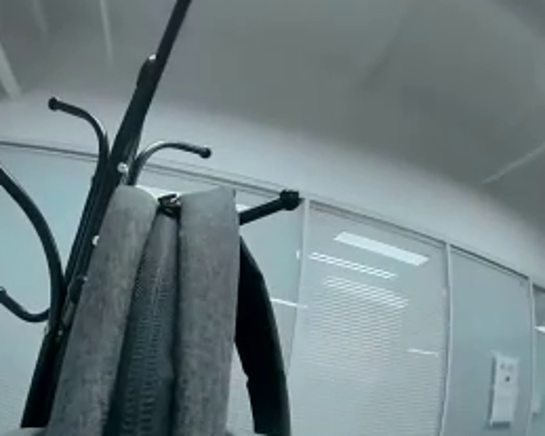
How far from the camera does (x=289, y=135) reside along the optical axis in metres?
1.99

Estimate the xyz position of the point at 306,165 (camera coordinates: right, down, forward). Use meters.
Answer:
(0.195, -0.299, 1.940)

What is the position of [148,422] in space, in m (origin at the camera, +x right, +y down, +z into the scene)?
(-0.031, 0.057, 0.072)

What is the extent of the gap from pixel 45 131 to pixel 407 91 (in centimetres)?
241.7

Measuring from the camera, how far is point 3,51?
4.053ft

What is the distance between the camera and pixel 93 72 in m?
1.71

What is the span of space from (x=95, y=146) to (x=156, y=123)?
379 mm

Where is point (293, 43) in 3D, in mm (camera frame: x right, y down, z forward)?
(194, -1124, 2103)

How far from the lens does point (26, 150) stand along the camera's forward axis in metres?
1.37

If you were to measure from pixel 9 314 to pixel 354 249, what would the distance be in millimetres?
1801

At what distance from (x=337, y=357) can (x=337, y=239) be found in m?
0.61

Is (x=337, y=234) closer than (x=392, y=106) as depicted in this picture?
Yes

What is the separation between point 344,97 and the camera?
7.510 feet

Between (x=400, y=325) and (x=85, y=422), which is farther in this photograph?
(x=400, y=325)

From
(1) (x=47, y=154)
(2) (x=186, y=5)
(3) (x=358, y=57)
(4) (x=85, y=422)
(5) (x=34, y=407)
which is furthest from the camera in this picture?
(3) (x=358, y=57)

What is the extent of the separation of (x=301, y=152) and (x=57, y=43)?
1.74 m

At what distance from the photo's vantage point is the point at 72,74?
1661 mm

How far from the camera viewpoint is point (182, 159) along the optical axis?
5.498 ft

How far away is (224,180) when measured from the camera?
5.586 feet

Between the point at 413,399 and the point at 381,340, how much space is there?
376mm

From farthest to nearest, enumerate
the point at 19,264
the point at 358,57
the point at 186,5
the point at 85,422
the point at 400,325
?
the point at 358,57, the point at 400,325, the point at 19,264, the point at 186,5, the point at 85,422

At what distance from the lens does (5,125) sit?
138.7 centimetres

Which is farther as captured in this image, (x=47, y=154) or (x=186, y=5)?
(x=47, y=154)
